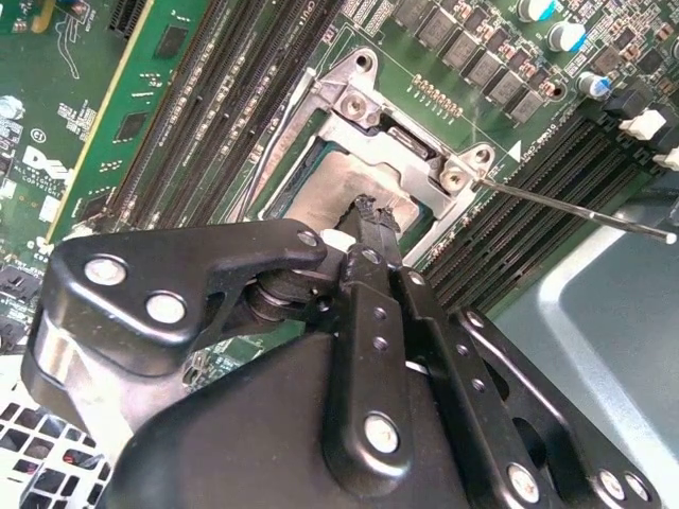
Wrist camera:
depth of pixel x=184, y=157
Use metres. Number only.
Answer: 0.154
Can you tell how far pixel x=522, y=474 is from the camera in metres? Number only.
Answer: 0.067
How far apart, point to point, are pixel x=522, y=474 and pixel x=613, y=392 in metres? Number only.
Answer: 0.099
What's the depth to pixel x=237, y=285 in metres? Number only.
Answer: 0.094
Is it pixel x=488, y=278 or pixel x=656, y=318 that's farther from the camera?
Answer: pixel x=488, y=278
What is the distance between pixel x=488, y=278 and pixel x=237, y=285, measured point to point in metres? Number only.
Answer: 0.128
